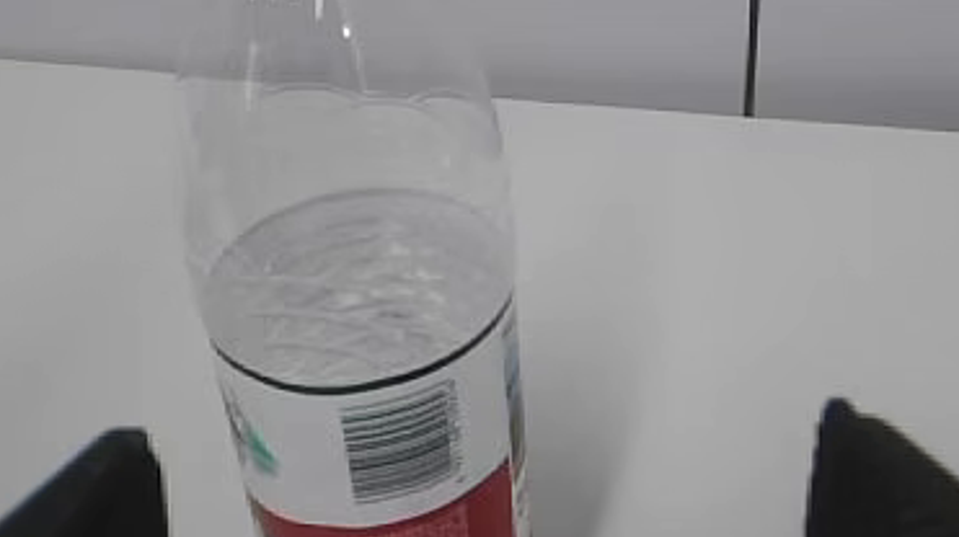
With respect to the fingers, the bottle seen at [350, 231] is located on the left.
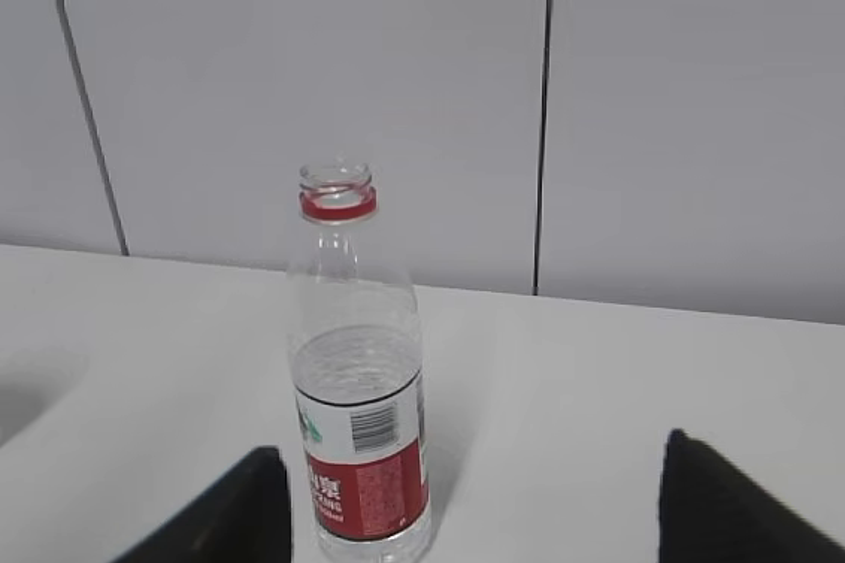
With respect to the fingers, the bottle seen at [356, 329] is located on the left.
